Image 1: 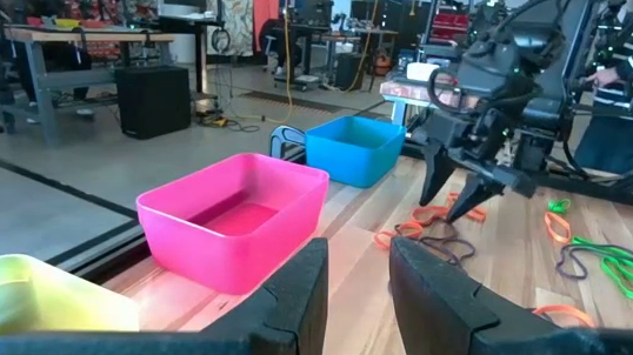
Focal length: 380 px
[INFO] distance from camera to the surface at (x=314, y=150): 0.60 m
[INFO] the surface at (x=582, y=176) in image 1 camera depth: 0.66 m
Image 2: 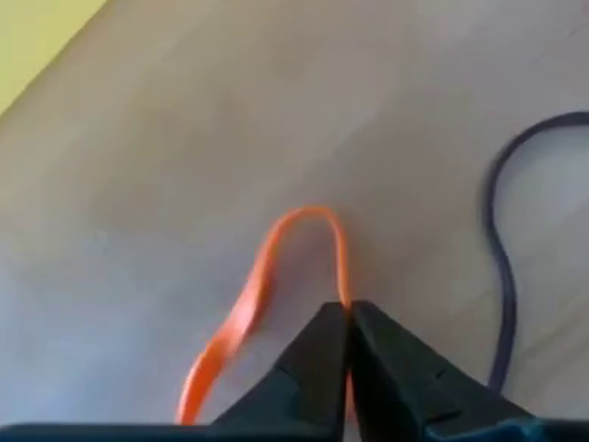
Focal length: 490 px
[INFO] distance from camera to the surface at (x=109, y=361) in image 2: 0.12 m
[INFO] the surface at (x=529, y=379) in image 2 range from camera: 0.10 m
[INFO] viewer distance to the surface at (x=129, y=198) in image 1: 2.33 m
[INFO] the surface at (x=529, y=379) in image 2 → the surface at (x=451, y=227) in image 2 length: 0.04 m
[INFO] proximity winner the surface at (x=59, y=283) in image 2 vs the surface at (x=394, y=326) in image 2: The surface at (x=394, y=326) in image 2
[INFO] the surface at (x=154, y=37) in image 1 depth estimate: 3.50 m
